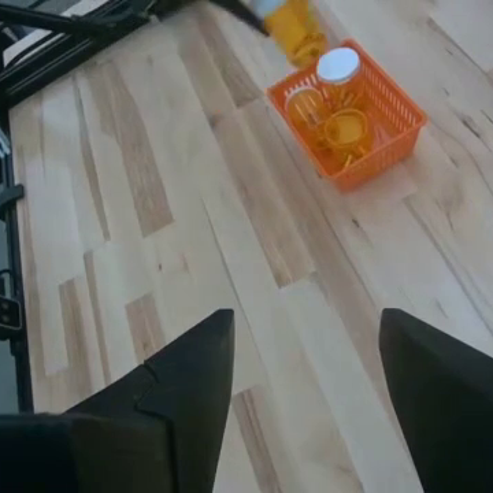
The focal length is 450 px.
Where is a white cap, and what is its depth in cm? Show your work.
Position in the image: (338, 67)
Opposite edges: (318, 76), (357, 56)
Apparent span = sqrt((357 - 318)^2 + (76 - 56)^2) = 44 px
True span ≈ 4.5 cm
Distance from the camera = focal length * true span / apparent span = 450 * 4.5 / 44 = 46.0 cm
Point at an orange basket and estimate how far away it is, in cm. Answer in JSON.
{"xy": [396, 117], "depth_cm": 47.2}
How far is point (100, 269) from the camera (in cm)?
55.6
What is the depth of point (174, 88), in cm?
64.9
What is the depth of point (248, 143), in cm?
55.8
